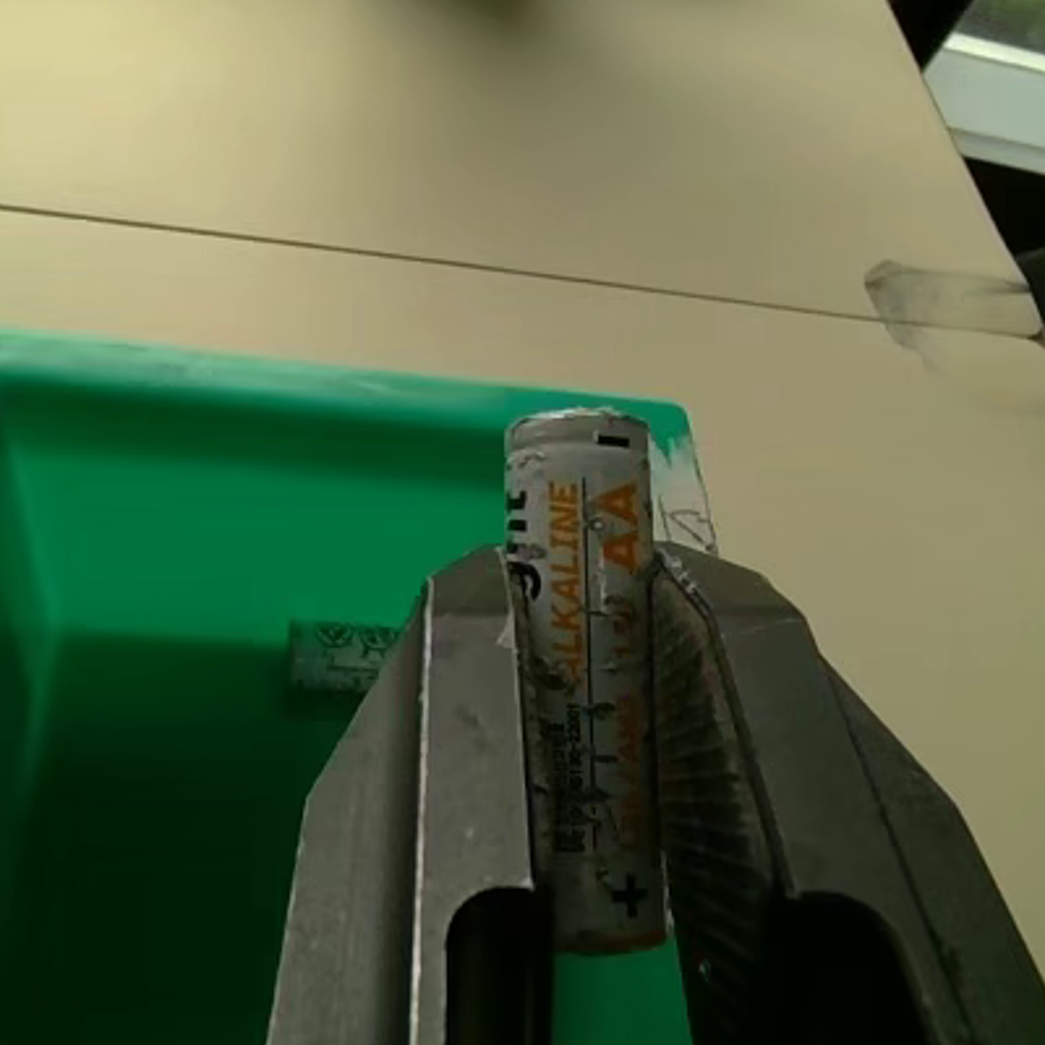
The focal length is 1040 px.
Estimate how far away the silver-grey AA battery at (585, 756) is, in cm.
9.2
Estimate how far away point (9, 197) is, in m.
0.29
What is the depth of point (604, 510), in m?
0.10
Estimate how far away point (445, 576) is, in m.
0.09
